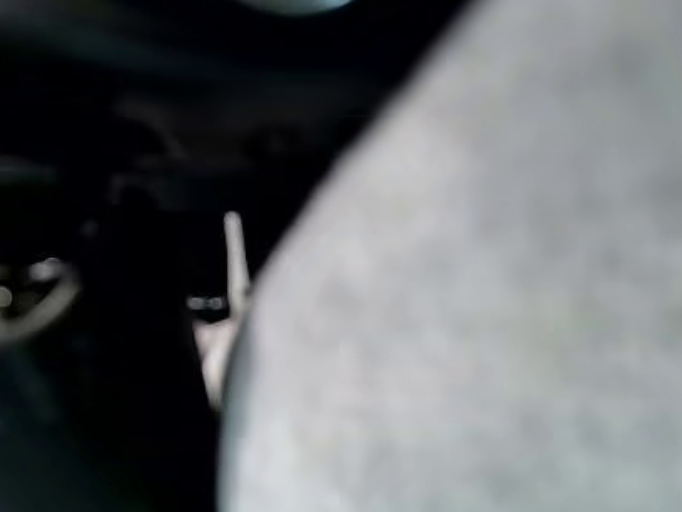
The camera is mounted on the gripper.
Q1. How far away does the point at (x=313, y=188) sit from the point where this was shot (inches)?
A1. That's 2.6 inches.

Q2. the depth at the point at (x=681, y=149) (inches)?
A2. I'd estimate 1.9 inches.

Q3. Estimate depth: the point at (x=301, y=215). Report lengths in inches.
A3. Close to 2.7 inches.

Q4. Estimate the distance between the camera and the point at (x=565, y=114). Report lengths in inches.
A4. Looks like 2.0 inches.

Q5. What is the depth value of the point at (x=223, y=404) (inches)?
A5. About 3.0 inches from the camera.

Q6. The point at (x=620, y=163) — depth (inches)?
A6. The depth is 2.0 inches.

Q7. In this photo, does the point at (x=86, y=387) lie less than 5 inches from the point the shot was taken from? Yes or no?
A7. Yes

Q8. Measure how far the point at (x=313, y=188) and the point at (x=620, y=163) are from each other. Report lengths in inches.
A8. roughly 1.3 inches

